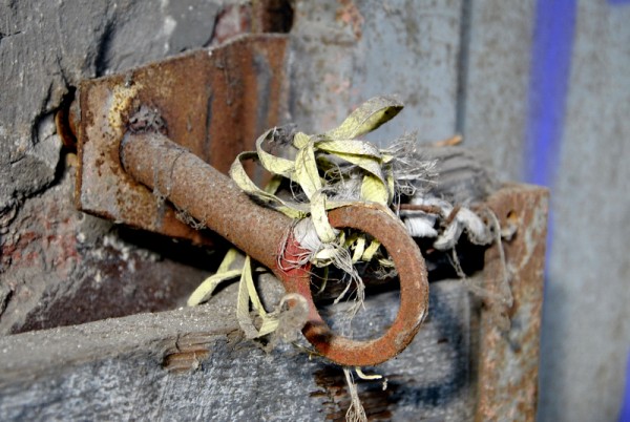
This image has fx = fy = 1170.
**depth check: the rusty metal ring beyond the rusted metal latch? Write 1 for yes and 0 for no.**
0

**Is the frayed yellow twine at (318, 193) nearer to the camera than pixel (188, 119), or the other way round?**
The frayed yellow twine at (318, 193).

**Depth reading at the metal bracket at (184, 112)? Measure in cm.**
Approx. 46.7 cm.

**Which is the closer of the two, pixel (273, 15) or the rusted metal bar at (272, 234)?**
The rusted metal bar at (272, 234).

